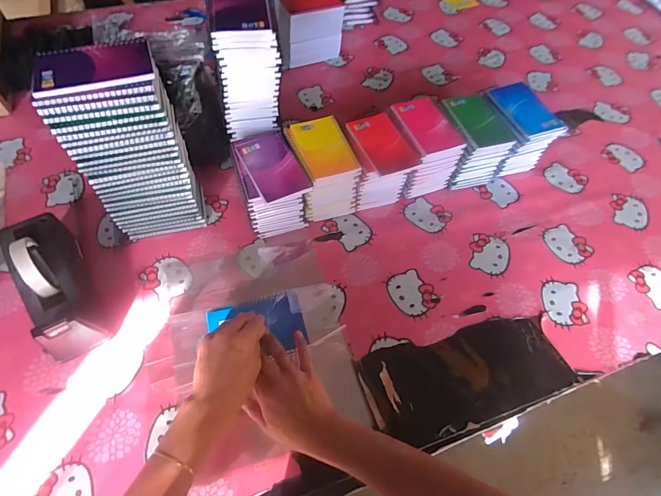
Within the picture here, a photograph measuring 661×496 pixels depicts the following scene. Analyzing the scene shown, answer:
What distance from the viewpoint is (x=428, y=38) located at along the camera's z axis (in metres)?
1.049

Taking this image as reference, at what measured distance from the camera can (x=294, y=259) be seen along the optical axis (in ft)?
2.140

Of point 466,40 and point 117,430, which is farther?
point 466,40

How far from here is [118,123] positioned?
1.526ft

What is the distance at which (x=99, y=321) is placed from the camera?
1.820ft

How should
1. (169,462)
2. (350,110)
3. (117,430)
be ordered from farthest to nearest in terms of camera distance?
(350,110)
(117,430)
(169,462)

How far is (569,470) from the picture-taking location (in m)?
1.407

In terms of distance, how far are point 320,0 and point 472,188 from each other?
57.4 cm

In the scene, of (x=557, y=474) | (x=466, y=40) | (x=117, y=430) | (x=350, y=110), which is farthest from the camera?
(x=557, y=474)

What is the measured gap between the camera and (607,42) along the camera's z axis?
1077 millimetres

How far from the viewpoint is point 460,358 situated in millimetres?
589

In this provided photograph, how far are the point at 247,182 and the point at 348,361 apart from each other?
0.320m

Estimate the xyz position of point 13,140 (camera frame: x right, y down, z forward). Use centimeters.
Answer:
(-65.5, -22.1, 75.6)

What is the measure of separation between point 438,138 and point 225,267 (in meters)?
0.434

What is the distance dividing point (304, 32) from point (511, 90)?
47.5 cm

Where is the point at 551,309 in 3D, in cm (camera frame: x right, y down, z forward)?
(37.0, 10.4, 64.2)

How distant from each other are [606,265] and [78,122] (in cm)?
86.5

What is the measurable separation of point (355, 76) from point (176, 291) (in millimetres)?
668

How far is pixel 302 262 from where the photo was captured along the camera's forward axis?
2.138 ft

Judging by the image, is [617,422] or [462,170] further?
[617,422]

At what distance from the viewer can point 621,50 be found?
3.506 feet

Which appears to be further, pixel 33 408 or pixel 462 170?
pixel 462 170

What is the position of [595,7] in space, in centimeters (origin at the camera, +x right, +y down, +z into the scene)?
(79.8, -72.3, 117.2)
